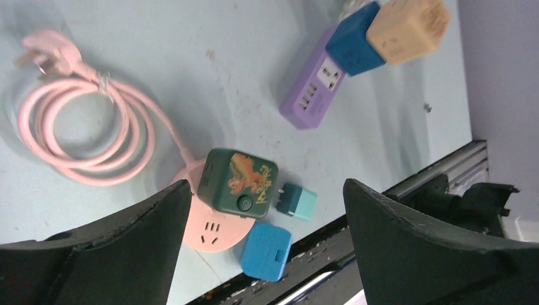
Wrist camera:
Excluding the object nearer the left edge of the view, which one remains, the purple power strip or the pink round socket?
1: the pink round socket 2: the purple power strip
2
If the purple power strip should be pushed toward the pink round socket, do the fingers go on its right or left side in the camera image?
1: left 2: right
2
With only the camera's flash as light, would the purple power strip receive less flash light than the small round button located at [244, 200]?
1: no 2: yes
2
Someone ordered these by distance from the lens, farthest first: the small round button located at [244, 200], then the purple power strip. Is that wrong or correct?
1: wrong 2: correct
1
